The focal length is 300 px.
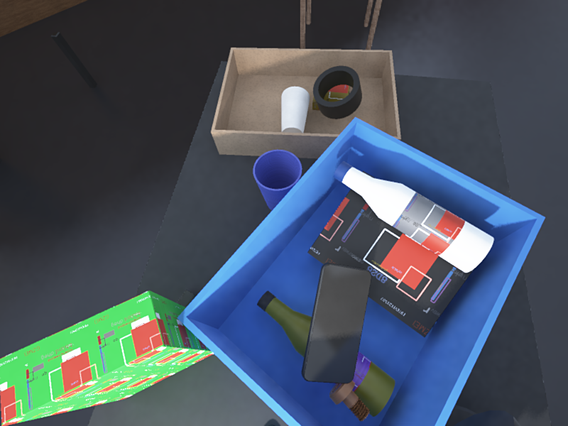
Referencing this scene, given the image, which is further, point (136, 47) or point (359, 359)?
point (136, 47)

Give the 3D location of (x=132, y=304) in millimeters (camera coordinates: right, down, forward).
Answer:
(-163, 98, 327)

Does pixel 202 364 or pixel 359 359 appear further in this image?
pixel 202 364

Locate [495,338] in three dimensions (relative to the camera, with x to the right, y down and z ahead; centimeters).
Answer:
(34.9, 20.7, 50.1)

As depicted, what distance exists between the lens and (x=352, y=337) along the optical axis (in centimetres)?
40.2

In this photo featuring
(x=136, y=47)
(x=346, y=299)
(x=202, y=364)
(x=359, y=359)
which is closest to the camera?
(x=346, y=299)

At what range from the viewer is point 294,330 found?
0.468 m

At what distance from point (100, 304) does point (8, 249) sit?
0.567 m

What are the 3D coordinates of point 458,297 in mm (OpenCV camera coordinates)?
(283, 137, 493)

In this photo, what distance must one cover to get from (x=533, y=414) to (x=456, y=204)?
331 mm

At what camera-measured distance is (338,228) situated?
0.507 metres

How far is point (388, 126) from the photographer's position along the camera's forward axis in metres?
0.675

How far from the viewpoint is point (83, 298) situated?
1294mm

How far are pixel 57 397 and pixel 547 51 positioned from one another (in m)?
2.630

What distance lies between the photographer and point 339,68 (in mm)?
654

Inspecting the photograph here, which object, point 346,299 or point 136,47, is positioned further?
point 136,47

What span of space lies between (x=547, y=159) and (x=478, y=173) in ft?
4.108

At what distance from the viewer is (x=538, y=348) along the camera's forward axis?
1.140 metres

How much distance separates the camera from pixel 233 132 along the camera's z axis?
618mm

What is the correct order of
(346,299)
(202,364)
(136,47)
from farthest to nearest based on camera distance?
(136,47) → (202,364) → (346,299)

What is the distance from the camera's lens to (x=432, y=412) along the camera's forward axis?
0.335m

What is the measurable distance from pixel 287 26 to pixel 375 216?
1.991 metres

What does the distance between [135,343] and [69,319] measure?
4.078ft
